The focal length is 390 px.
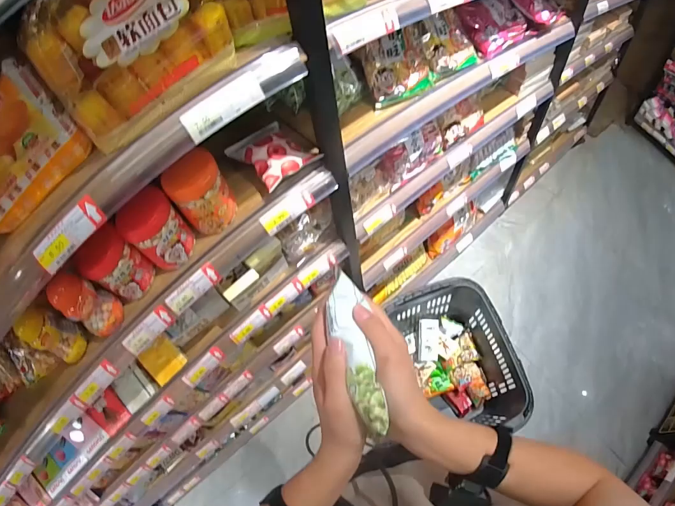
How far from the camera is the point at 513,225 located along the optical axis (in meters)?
1.818

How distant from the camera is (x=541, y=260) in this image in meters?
1.716

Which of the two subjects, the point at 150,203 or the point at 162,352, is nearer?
the point at 150,203

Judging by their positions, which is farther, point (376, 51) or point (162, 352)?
point (162, 352)

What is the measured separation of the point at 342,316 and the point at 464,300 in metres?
1.014

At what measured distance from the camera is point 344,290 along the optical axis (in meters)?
0.395

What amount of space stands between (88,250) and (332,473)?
43.8cm

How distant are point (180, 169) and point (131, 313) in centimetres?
24.9

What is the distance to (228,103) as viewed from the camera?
412mm

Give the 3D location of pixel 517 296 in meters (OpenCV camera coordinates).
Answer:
(0.813, 0.183, 1.638)

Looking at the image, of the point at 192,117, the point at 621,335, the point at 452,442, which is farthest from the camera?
the point at 621,335

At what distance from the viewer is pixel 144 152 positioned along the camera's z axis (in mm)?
387

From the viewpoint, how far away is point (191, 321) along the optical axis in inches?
31.12

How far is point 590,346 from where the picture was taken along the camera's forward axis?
4.858 ft

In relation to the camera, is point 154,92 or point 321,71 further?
point 321,71

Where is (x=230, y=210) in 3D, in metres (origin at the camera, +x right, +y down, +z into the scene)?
(-0.167, -0.069, 0.600)

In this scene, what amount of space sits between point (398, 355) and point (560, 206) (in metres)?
1.887

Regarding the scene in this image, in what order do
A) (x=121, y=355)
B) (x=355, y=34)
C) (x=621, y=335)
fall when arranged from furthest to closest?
(x=621, y=335) → (x=121, y=355) → (x=355, y=34)

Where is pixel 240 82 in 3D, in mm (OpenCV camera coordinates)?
(-112, -198, 412)

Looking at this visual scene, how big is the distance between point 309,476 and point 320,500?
0.031 m

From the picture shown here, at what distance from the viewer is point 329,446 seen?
1.200ft

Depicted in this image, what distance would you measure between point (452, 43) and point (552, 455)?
2.441ft

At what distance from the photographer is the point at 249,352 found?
3.190ft
